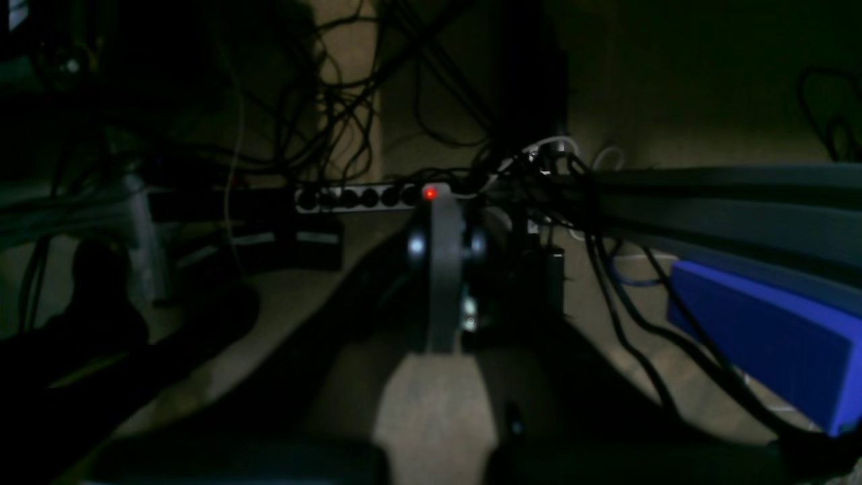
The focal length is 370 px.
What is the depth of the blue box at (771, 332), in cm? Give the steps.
Physical span ≈ 4.2 cm
Edge pixels: (744, 370), (799, 295)
Span in pixels = √((799 - 744)² + (370 - 295)²) = 93 px
Distance from the camera = focal length × physical span / span in pixels = 370 × 4.2 / 93 = 16.7 cm
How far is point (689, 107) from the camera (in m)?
0.780
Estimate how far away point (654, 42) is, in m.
0.762
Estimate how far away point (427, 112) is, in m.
0.763
